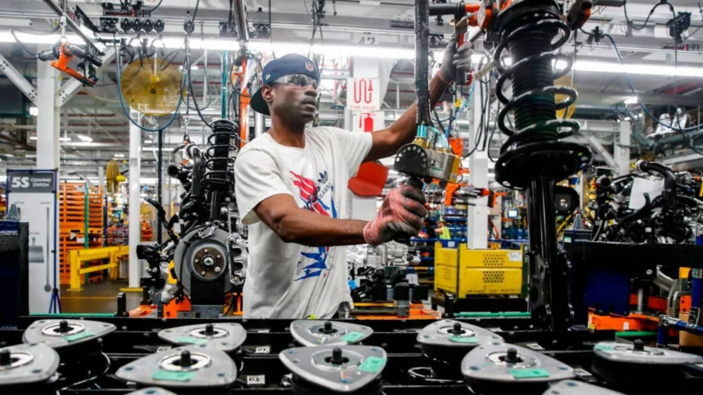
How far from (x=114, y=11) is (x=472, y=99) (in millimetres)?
5908

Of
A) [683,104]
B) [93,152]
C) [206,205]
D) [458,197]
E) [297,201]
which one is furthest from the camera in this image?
[93,152]

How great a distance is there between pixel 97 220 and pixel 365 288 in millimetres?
10756

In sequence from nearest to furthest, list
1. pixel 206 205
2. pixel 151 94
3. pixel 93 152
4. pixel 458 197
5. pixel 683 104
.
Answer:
pixel 206 205 < pixel 151 94 < pixel 458 197 < pixel 683 104 < pixel 93 152

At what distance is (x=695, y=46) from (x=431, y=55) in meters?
4.96

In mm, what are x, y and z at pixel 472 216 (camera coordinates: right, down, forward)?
(2386, 383, 8570)

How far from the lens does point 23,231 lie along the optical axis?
152cm

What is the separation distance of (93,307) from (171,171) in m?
5.55

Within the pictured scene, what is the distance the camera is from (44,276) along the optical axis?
6344 millimetres

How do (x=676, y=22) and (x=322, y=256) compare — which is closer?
(x=322, y=256)

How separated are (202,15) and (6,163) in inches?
692

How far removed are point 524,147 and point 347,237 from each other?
53 cm

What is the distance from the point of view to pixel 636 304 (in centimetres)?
507

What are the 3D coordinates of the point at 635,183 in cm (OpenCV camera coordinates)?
(298, -15, 456)

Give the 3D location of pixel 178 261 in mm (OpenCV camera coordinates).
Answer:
(-1365, 501, 3428)

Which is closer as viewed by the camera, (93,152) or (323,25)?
(323,25)

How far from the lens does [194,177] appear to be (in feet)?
12.2

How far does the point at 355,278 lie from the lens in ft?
14.8

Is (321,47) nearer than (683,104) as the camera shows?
Yes

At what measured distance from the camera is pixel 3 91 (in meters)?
8.20

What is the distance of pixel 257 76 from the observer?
426cm

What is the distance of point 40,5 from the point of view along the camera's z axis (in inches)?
215

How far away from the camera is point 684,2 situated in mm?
6535
